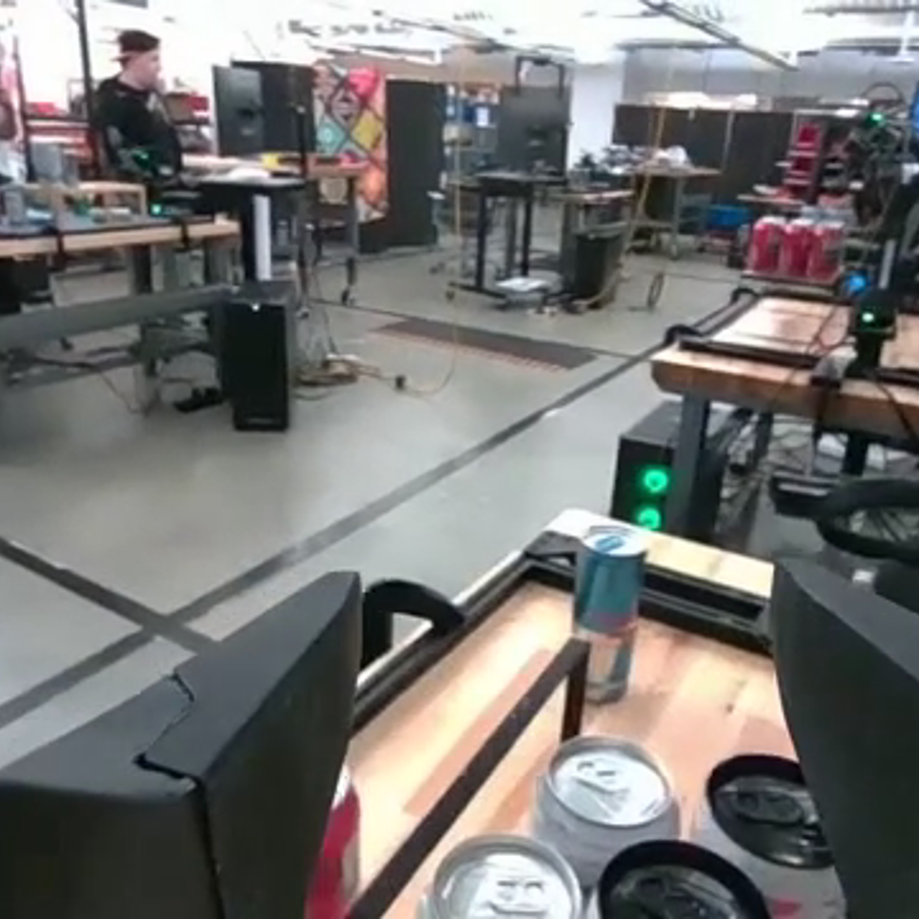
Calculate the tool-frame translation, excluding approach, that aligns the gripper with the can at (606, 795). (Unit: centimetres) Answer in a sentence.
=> The alignment correction needed for the can at (606, 795) in the gripper frame is 4.6 centimetres to the right and 19.6 centimetres down.
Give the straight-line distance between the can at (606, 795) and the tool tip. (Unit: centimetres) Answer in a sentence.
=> Measured at the fingertips, my distance to the can at (606, 795) is 27.4 centimetres.
